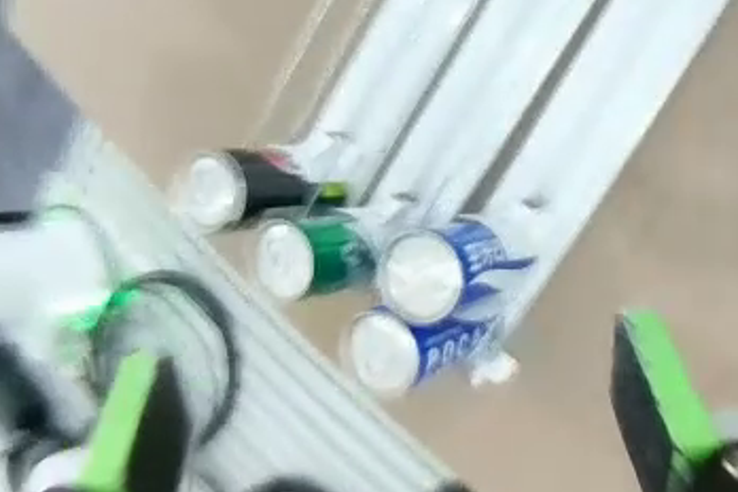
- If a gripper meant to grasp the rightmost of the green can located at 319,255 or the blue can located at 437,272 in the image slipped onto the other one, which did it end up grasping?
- The green can
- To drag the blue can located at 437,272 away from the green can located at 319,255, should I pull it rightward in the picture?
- Yes
